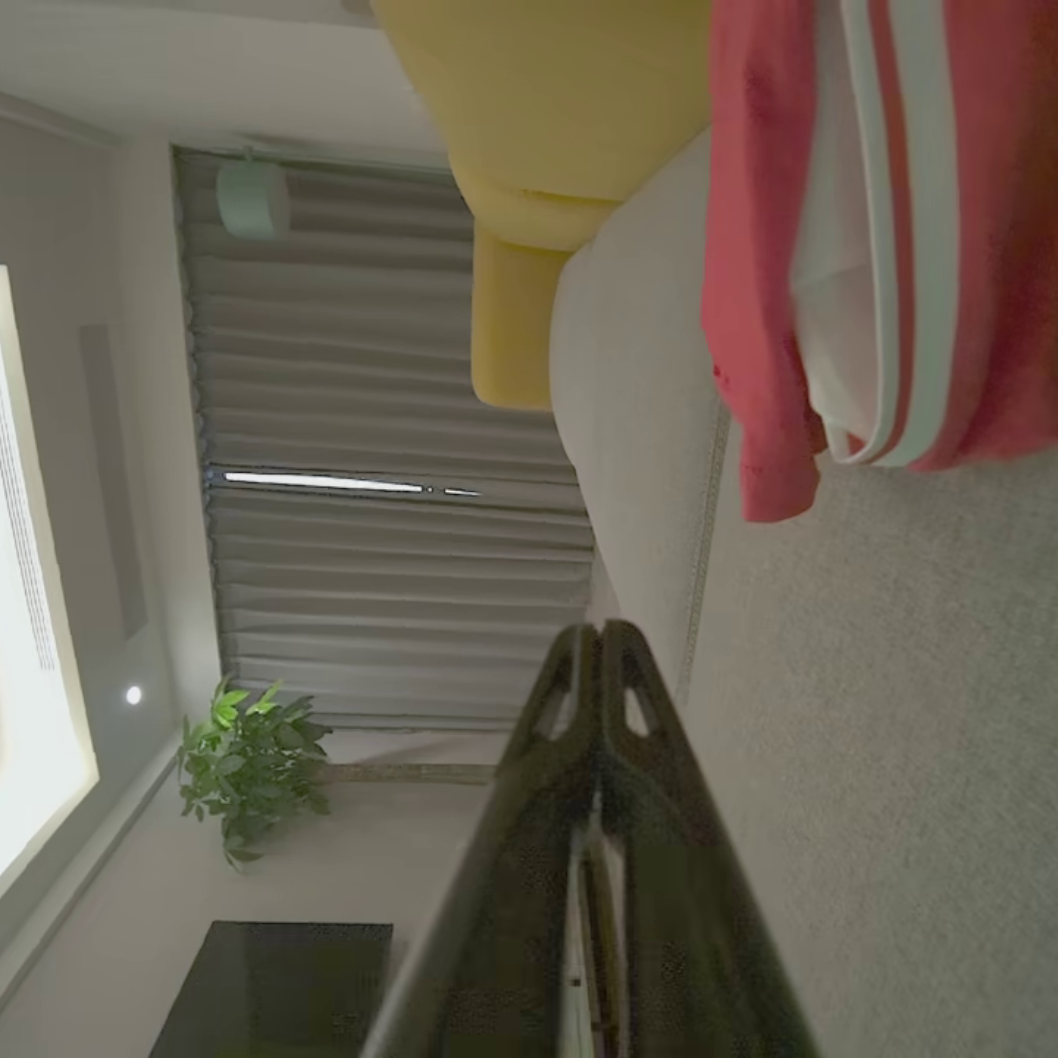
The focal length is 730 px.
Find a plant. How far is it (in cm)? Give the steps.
Position in the image: (253, 766)
Edges: (249, 860), (254, 693)
Size in the image = sqrt((254 - 249)^2 + (860 - 693)^2) = 167 px
Actual size ≈ 78.0 cm
Distance from the camera = focal length * actual size / size in the image = 730 * 78.0 / 167 = 341.0 cm
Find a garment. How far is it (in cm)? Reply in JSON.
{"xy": [898, 237], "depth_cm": 13.8}
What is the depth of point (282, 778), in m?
3.363
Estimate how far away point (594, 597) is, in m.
3.826
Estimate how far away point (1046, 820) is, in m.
0.150
